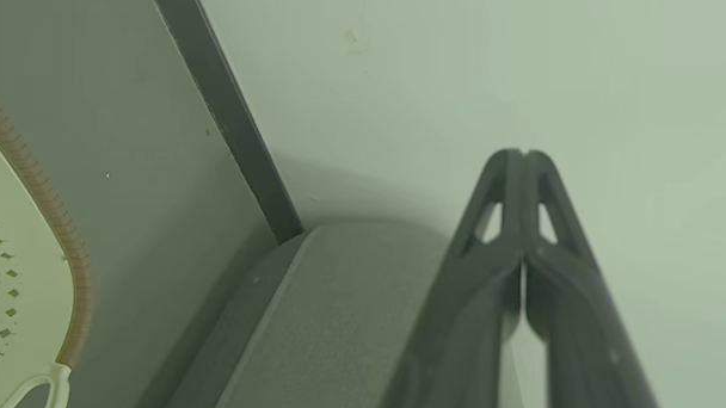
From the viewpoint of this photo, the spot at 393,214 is 789 mm away.
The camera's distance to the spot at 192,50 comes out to 706 mm.
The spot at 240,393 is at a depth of 680 mm.
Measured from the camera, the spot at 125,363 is 694 mm away.
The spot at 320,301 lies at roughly 730 mm from the camera.
